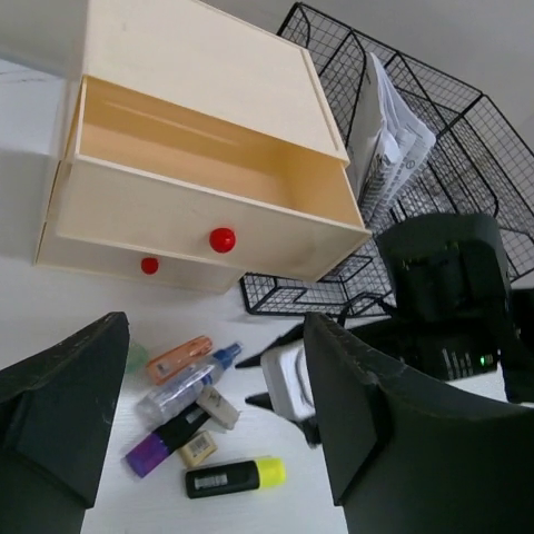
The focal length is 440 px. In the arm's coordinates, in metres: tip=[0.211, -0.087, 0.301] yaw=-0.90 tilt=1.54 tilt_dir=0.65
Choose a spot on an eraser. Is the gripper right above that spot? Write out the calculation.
Eraser: pixel (200, 445)
Going straight down, the gripper lands at: (63, 484)
Gap right in the image ≈ 0.118 m
Gap up in the image ≈ 0.043 m
Image right, in the arm's axes = (cos(yaw), sin(yaw)) = (cos(-0.90), sin(-0.90)) = (0.622, -0.783)
Image up, in the arm's axes = (-sin(yaw), cos(yaw)) = (0.783, 0.622)
Move = gap right × image right + gap up × image up = 0.118 × (0.622, -0.783) + 0.043 × (0.783, 0.622) = (0.107, -0.066) m
Goal = tip + move = (0.211, -0.087) + (0.107, -0.066) = (0.318, -0.153) m
Distance to move = √(0.107² + (-0.066)²) = 0.126 m
Lined up (within 0.02 m)? 0.126 ≥ 0.02, so no
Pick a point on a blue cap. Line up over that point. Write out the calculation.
Blue cap: pixel (225, 356)
Going straight down, the gripper lands at: (63, 484)
Gap right in the image ≈ 0.139 m
Gap up in the image ≈ 0.136 m
Image right, in the arm's axes = (cos(yaw), sin(yaw)) = (cos(-0.90), sin(-0.90)) = (0.622, -0.783)
Image up, in the arm's axes = (-sin(yaw), cos(yaw)) = (0.783, 0.622)
Move = gap right × image right + gap up × image up = 0.139 × (0.622, -0.783) + 0.136 × (0.783, 0.622) = (0.193, -0.024) m
Goal = tip + move = (0.211, -0.087) + (0.193, -0.024) = (0.404, -0.111) m
Distance to move = √(0.193² + (-0.024)²) = 0.194 m
Lined up already (within 0.02 m)? 0.194 ≥ 0.02, so no
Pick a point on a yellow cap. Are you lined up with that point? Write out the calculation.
Yellow cap: pixel (273, 472)
Going straight down, the gripper lands at: (63, 484)
Gap right in the image ≈ 0.198 m
Gap up in the image ≈ 0.026 m
Image right, in the arm's axes = (cos(yaw), sin(yaw)) = (cos(-0.90), sin(-0.90)) = (0.622, -0.783)
Image up, in the arm's axes = (-sin(yaw), cos(yaw)) = (0.783, 0.622)
Move = gap right × image right + gap up × image up = 0.198 × (0.622, -0.783) + 0.026 × (0.783, 0.622) = (0.144, -0.139) m
Goal = tip + move = (0.211, -0.087) + (0.144, -0.139) = (0.355, -0.226) m
Distance to move = √(0.144² + (-0.139)²) = 0.200 m
Lined up (within 0.02 m)? 0.200 ≥ 0.02, so no
